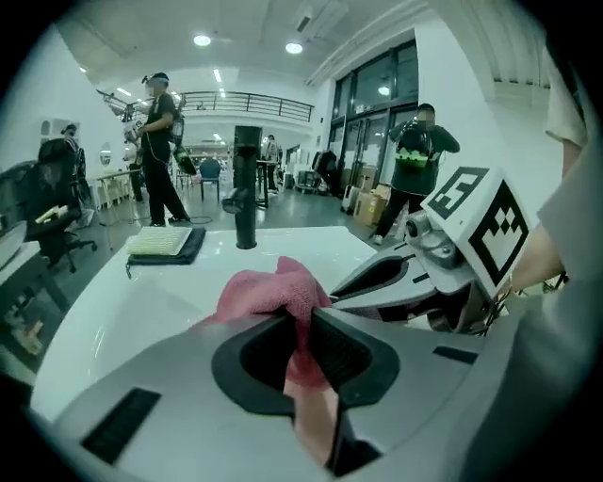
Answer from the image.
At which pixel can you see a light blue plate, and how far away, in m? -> no light blue plate visible
